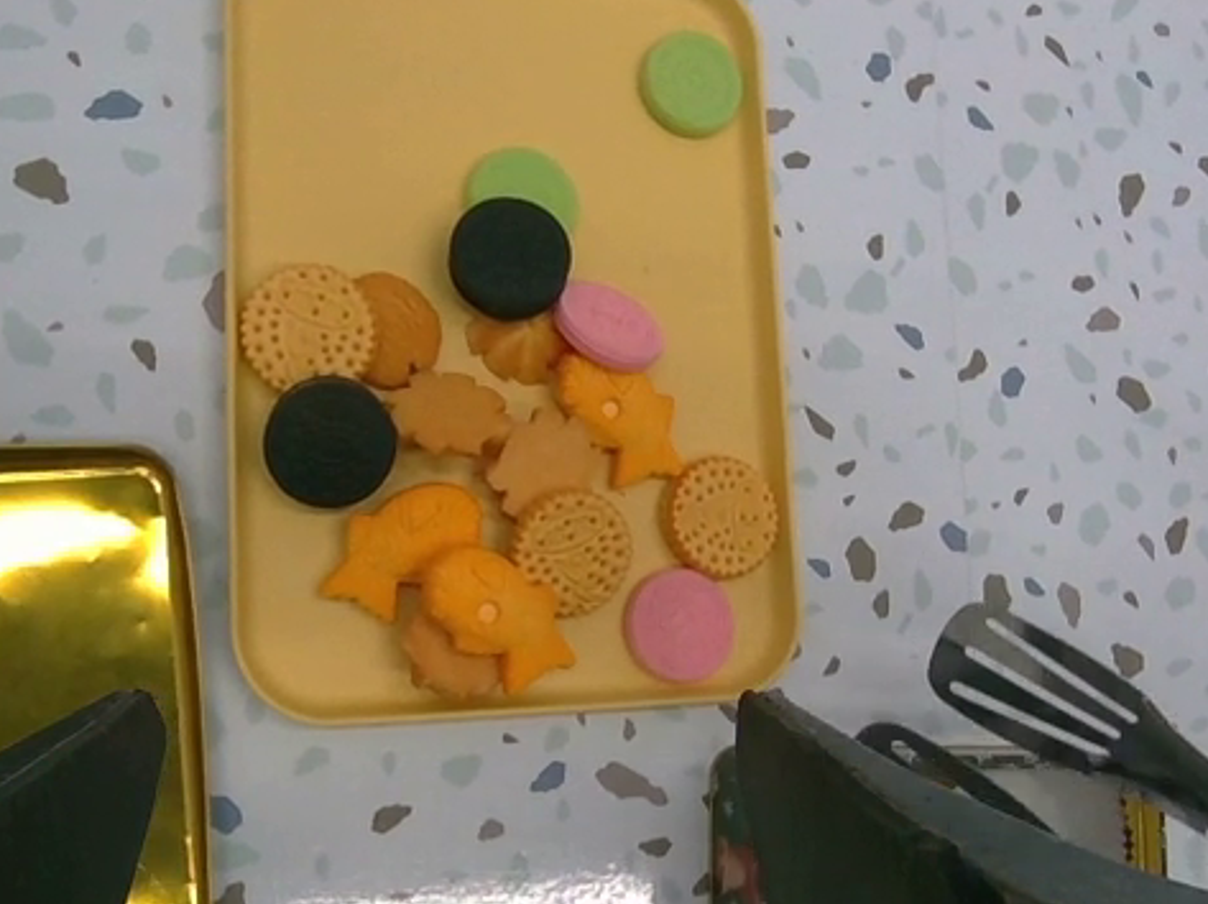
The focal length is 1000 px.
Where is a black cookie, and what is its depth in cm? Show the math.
Location: (509, 248)
Opposite edges: (510, 197), (510, 320)
Size in pixels = 320 - 197 = 123 px
Actual size ≈ 4.6 cm
Distance from the camera = focal length · actual size / size in pixels = 1000 · 4.6 / 123 = 37.4 cm
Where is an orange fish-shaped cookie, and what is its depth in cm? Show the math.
Location: (427, 522)
Opposite edges: (338, 599), (461, 487)
Size in pixels = √((461 - 338)² + (599 - 487)²) = 166 px
Actual size ≈ 5.9 cm
Distance from the camera = focal length · actual size / size in pixels = 1000 · 5.9 / 166 = 35.5 cm
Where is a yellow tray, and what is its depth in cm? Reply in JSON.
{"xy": [394, 49], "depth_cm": 39.0}
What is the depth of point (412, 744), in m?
0.365
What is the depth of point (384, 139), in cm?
38.5
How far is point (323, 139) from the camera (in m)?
0.378
